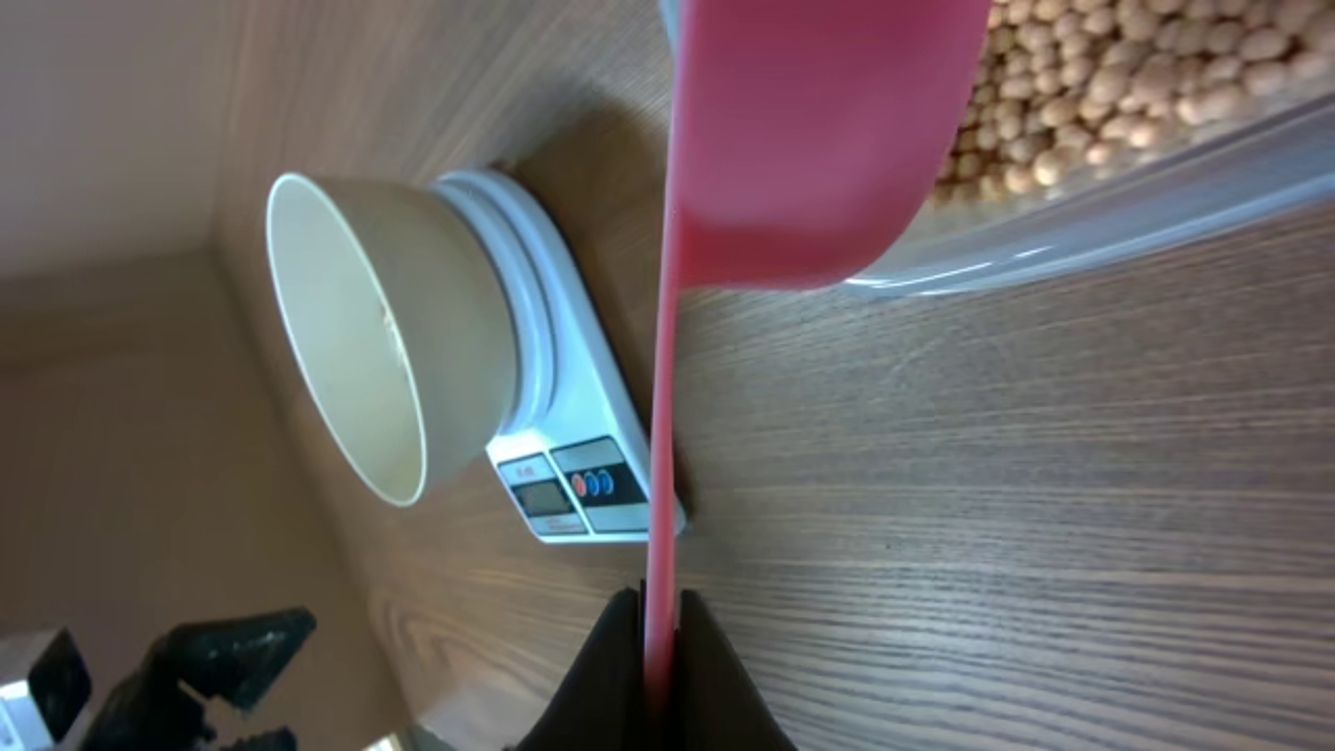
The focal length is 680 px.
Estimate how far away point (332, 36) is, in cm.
45.6
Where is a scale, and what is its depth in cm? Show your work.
Pixel: (568, 447)
Endpoints: (511, 179), (586, 541)
Apparent size = sqrt((586 - 511)**2 + (541 - 179)**2) = 370 px
Physical size ~ 20.6 cm
Depth = focal length * physical size / apparent size = 680 * 20.6 / 370 = 37.9 cm
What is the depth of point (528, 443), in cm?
39.1
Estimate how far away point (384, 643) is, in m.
1.006
